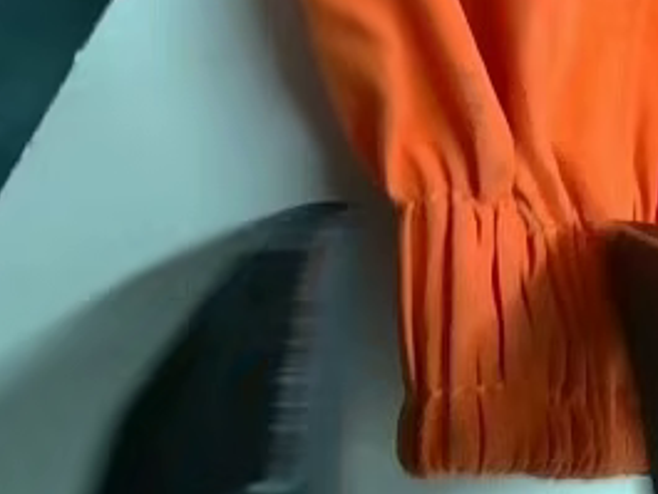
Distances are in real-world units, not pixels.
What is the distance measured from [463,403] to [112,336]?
0.038 metres

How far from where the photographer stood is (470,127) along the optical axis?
91 millimetres

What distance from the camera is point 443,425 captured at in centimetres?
9.7

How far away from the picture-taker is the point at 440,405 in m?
0.096

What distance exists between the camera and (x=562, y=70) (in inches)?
3.80

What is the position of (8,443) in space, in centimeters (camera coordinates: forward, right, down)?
(10.7, -3.3, 2.0)

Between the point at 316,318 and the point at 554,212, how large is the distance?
32 mm

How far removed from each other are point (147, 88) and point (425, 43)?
32 mm

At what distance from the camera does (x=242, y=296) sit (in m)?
0.080

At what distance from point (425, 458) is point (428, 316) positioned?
14 mm

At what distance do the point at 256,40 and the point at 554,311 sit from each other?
0.142ft

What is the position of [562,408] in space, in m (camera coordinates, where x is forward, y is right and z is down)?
(0.097, 0.023, 0.016)

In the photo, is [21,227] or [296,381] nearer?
[296,381]

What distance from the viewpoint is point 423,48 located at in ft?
0.297

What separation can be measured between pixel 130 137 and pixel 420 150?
0.107 feet

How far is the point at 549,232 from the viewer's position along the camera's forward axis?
0.097 meters

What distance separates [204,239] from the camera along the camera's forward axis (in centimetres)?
10.9

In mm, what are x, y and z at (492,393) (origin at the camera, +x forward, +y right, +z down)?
(96, 16, 14)

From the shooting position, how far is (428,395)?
9.6cm

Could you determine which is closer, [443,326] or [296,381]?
[296,381]
